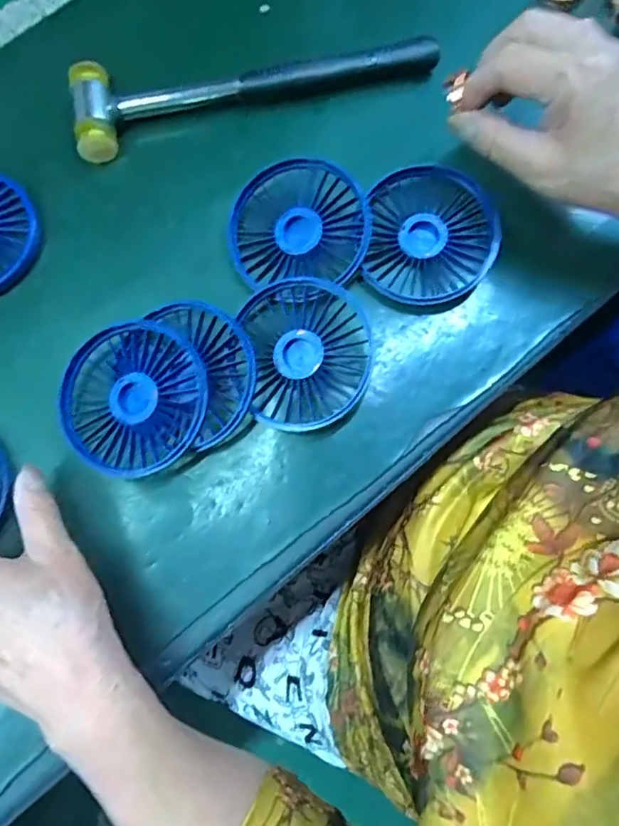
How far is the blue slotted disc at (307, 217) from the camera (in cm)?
34.7
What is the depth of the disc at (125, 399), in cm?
32.3
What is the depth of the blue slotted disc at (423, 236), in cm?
34.7
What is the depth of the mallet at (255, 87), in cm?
37.3
